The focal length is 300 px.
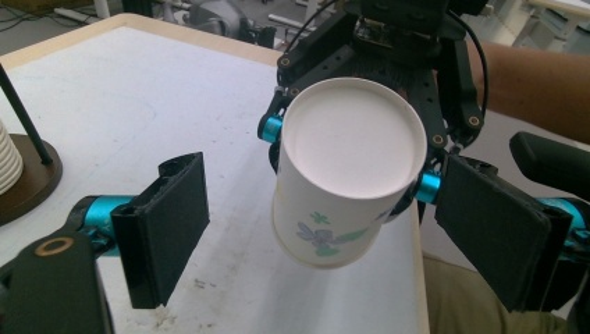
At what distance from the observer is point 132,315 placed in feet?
0.642

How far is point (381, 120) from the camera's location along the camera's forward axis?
11.8 centimetres

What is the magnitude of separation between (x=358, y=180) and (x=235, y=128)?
276 millimetres

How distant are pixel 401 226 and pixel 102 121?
13.16 inches

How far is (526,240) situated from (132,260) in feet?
0.293

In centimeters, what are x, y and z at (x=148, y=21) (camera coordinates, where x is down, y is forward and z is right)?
(-28.8, 59.5, -29.2)

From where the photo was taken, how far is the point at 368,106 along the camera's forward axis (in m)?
0.121

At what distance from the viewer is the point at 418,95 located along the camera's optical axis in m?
0.169

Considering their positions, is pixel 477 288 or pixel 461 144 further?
pixel 477 288

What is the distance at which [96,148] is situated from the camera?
0.298m

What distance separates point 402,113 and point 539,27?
12.376 ft

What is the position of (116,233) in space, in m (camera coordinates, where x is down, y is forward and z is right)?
(0.015, 0.067, -0.040)

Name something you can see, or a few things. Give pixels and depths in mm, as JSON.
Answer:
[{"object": "paper cup", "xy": [348, 167], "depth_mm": 109}]

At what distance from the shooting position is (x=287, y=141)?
0.367 feet

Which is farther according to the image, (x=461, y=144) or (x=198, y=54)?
(x=198, y=54)

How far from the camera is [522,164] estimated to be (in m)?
0.340

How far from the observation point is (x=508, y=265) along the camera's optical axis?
7.2cm
